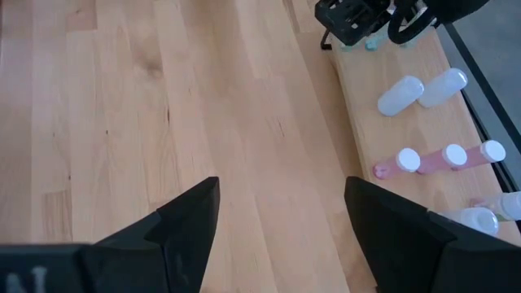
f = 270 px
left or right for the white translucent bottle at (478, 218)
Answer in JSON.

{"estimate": "right"}

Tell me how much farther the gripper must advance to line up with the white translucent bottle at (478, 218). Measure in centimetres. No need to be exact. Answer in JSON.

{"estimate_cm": 15}

